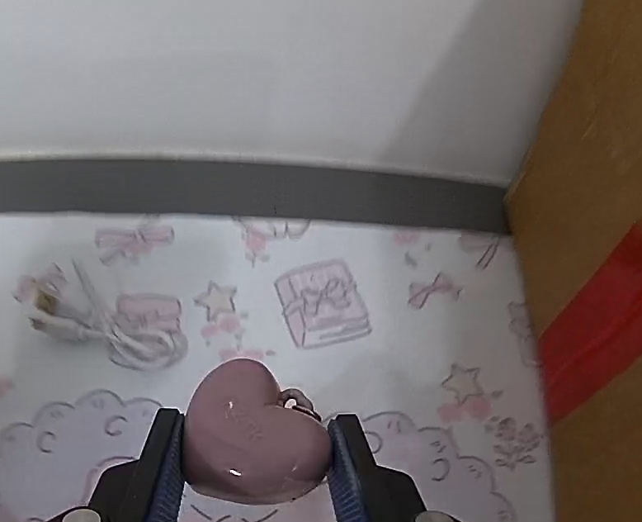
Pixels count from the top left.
Query: How far off is point (295,276) from whoever took this picture? Use cm.
Result: 23.9 centimetres
Query: How far off is point (101,122) from whoever took this picture? Use cm.
Result: 26.3 centimetres
Query: How far off is point (320,449) from whoever took this picture? Use cm.
Result: 11.5 centimetres
Query: How far off is point (318,362) from whoever took this picture? Use cm.
Result: 21.4 centimetres
Query: How far off is point (375,215) from whoever took this picture? Use cm.
Result: 26.6 centimetres
Query: How far off is point (516,39) from whoever took this picture? Use cm.
Result: 21.8 centimetres
Query: In this picture, how far from the camera is point (84,140)? Use cm.
Result: 27.3 centimetres
Query: How far are point (101,122) and point (295,276) from each other? Use cm.
Result: 14.4 centimetres
